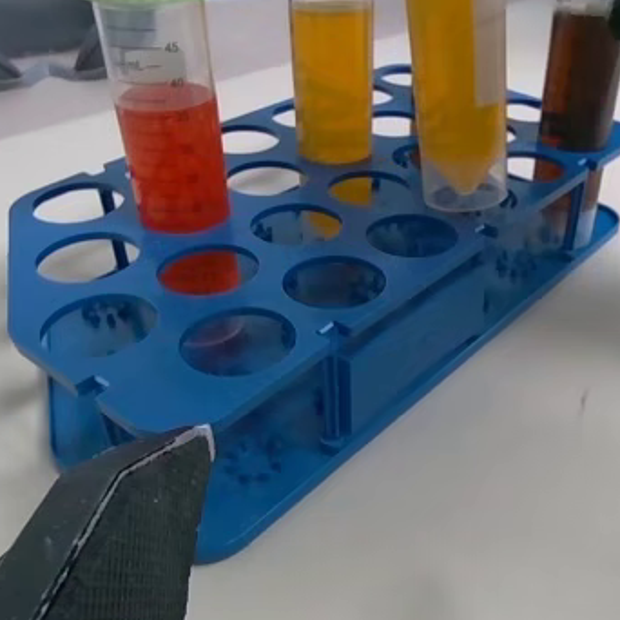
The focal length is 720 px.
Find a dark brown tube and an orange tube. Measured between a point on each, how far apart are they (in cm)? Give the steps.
Dark brown tube: pixel (582, 78), depth: about 26.0 cm
Orange tube: pixel (334, 71), depth: about 24.3 cm
Difference across the image: about 8.9 cm
Depth difference = 26.0 - 24.3 = 1.7 cm
Straight-line distance = sqrt(difference across the image^2 + depth difference^2) = sqrt(8.9^2 + 1.7^2) = 9.1 cm
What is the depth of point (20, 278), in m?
0.202
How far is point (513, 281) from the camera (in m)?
0.263
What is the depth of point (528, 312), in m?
0.270
